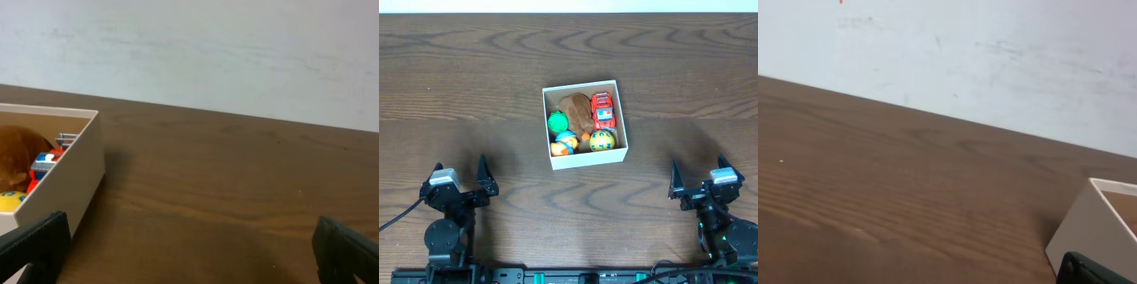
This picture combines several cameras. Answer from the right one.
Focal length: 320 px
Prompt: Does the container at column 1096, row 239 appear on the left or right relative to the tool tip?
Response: Right, that's it.

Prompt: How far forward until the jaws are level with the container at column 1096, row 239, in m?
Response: 0.145 m ahead.

